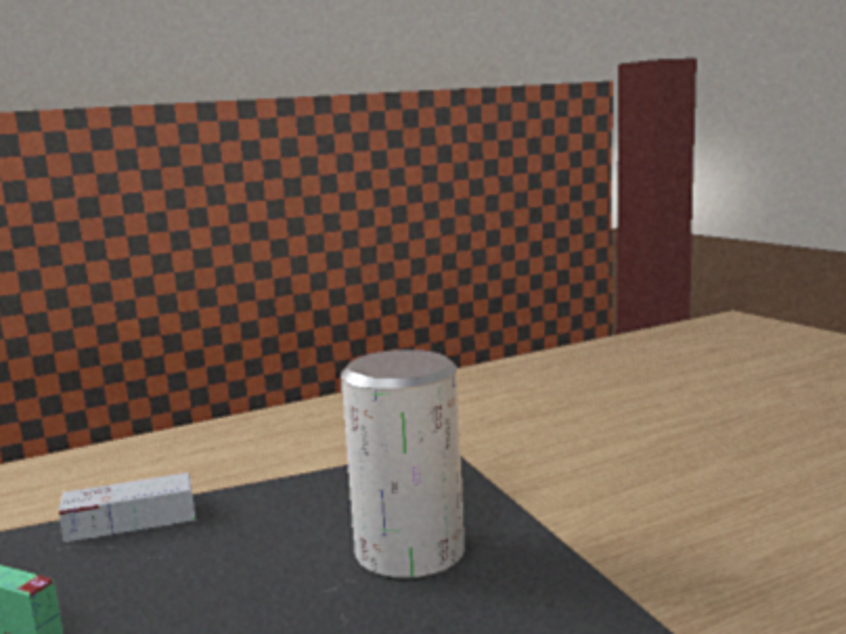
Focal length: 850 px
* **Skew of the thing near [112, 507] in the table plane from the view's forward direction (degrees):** 73°
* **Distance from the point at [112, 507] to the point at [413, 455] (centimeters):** 22.5 cm
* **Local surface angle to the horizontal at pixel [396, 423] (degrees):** 90°
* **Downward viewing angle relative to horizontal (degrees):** 13°
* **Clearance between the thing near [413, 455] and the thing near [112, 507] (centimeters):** 12.6 cm
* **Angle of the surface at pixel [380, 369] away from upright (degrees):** 89°
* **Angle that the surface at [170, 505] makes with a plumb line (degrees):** 1°
